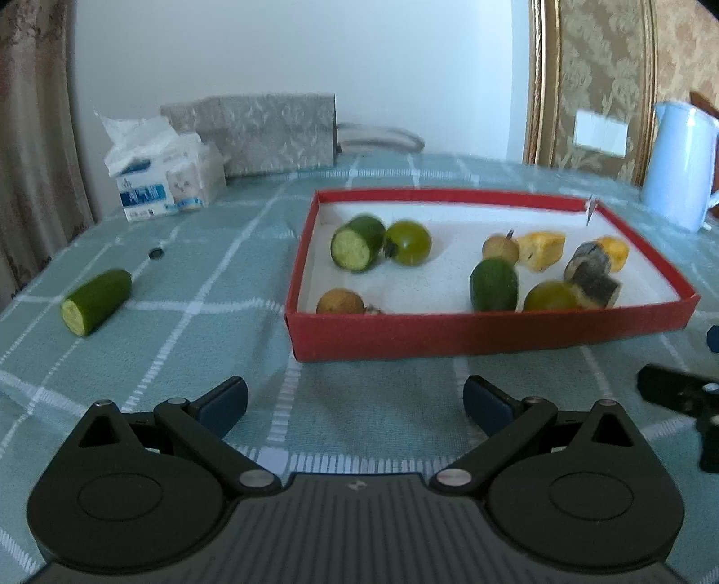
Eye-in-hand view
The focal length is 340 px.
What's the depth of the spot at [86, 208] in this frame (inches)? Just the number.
30.8
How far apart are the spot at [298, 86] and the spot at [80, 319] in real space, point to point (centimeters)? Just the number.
70.3
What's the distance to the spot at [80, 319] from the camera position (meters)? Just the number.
0.183
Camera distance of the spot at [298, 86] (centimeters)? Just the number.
66.0
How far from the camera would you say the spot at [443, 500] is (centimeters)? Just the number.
5.4
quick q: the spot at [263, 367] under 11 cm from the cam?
No.
